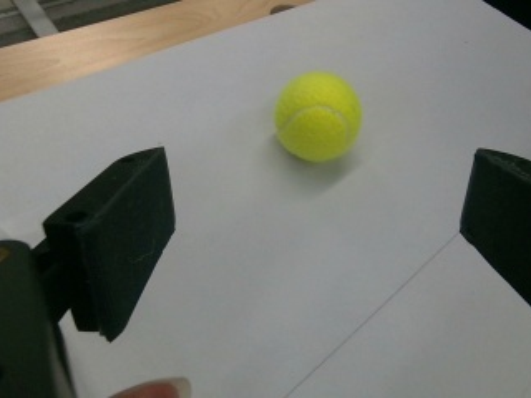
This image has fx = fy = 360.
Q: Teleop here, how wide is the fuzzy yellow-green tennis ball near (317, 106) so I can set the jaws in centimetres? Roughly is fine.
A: 6 cm.
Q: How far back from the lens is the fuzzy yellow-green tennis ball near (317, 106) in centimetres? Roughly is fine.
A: 24 cm.
